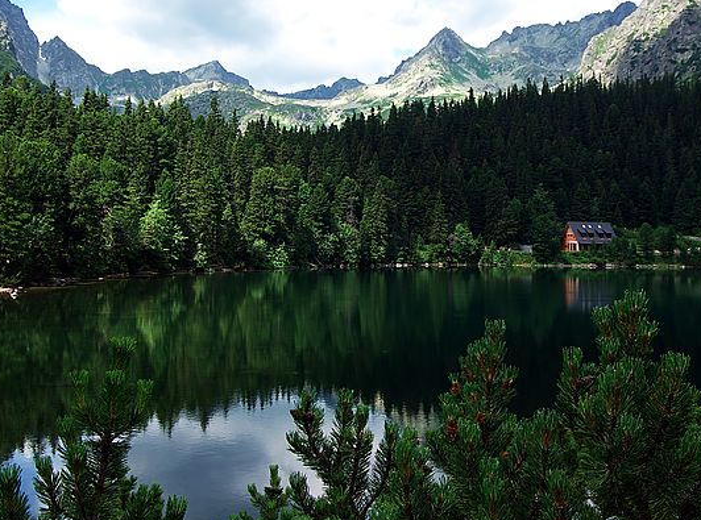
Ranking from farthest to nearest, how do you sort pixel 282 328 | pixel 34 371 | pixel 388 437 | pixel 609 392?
1. pixel 282 328
2. pixel 34 371
3. pixel 388 437
4. pixel 609 392

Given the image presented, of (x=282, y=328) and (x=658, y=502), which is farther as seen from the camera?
(x=282, y=328)

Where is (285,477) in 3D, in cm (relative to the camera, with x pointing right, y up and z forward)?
(-226, -769, 2485)

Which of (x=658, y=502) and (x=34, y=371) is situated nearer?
(x=658, y=502)

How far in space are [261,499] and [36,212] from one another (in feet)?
260

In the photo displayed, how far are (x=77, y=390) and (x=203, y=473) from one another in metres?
20.5

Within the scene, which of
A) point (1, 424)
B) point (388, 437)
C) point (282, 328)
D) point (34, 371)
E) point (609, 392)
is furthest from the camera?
point (282, 328)

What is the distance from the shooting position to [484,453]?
829cm

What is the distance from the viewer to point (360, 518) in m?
9.37

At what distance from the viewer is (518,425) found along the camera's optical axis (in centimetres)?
866

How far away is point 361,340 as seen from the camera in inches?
2089

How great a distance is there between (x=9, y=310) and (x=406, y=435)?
202 feet

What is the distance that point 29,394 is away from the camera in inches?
1346

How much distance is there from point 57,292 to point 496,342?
76177 millimetres

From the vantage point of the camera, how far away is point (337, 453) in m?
9.80

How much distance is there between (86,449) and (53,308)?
200 ft

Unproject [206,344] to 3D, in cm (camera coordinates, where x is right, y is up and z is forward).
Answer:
(-1025, -597, 4976)

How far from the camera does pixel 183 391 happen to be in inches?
1479

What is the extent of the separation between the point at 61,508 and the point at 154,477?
61.6 ft

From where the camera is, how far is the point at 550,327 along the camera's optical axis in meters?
57.9

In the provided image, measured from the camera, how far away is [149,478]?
24885 millimetres

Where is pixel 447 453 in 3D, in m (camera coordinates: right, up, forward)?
(1.21, -2.37, 8.43)

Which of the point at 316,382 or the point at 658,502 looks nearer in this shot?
the point at 658,502
